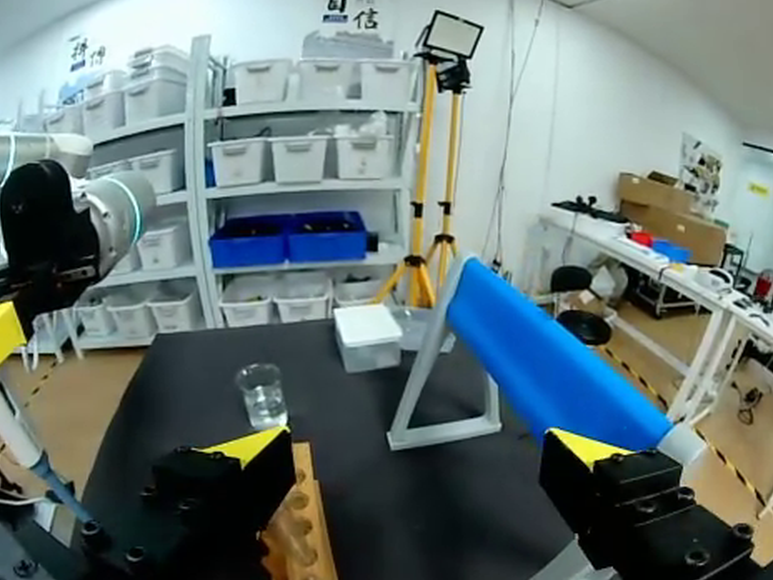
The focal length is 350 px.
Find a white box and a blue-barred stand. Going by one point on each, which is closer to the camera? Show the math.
White box: at (367, 339), depth ~ 59.1 cm
Blue-barred stand: at (547, 360), depth ~ 22.5 cm
Compare the depths: 22.5 < 59.1
Closer to the camera: blue-barred stand
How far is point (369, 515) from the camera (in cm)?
35.5
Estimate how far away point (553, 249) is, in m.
2.820
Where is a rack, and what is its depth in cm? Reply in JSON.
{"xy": [310, 579], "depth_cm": 20.8}
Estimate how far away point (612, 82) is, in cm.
235.3
